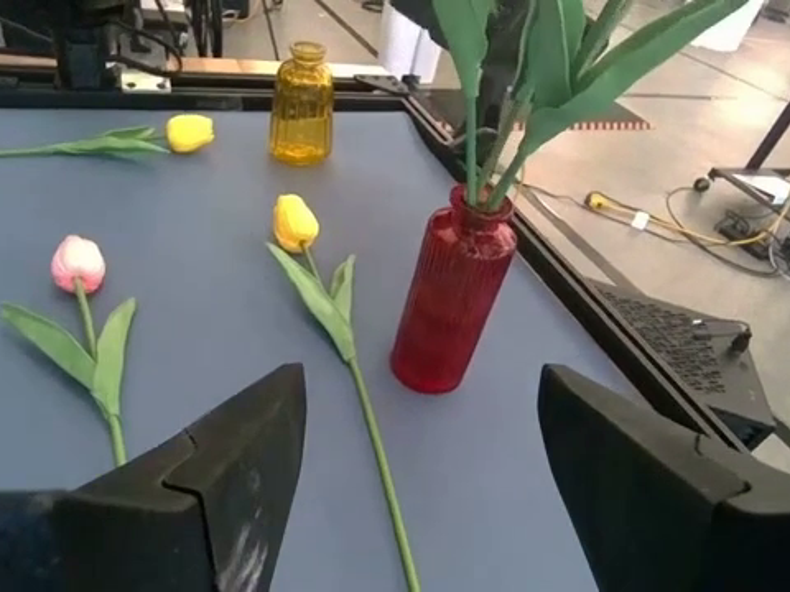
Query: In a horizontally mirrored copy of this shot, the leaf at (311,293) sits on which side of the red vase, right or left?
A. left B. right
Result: B
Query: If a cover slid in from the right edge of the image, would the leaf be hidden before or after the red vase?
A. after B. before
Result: A
